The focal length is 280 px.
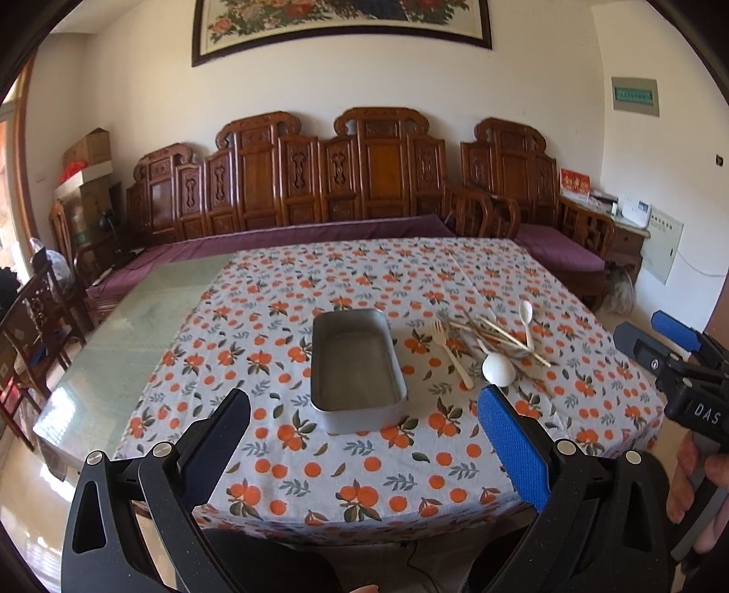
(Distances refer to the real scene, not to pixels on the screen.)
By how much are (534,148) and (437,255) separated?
132.5 cm

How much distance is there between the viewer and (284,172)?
1376mm

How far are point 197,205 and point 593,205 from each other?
2553 mm

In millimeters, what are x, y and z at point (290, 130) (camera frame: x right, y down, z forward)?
(-412, -999, 1284)

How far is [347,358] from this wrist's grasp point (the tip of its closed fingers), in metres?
0.34

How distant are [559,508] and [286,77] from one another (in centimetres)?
181.3

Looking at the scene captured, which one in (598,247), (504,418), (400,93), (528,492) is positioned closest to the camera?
(528,492)

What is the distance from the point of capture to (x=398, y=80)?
1.18 meters

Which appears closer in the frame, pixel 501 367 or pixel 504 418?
pixel 504 418

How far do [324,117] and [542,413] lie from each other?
1.63 metres

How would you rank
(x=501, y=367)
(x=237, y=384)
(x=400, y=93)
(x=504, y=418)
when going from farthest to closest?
(x=400, y=93) > (x=237, y=384) > (x=501, y=367) > (x=504, y=418)

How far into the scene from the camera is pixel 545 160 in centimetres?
133.5

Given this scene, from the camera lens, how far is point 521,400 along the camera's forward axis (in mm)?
370

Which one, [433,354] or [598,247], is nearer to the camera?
[433,354]

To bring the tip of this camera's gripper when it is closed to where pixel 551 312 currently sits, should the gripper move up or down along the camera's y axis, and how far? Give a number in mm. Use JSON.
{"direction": "up", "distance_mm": 31}

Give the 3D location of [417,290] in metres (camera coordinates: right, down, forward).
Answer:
(0.123, -0.045, 0.640)

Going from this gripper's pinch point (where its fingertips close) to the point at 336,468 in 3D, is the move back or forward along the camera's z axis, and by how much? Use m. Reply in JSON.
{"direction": "forward", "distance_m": 0.176}

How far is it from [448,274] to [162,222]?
1777 mm

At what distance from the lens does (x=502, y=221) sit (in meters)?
1.09

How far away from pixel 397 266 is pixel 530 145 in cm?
144.0

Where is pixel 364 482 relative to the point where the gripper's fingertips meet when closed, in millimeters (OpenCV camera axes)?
(1, 170, 160)

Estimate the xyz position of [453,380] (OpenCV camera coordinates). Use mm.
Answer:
(141, 110, 419)

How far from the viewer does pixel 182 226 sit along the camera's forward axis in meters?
1.44

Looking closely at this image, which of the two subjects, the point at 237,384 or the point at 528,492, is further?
the point at 237,384

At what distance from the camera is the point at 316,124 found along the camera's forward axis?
130.9 centimetres

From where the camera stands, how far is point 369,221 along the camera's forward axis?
1.44m

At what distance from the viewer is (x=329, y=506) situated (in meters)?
0.26
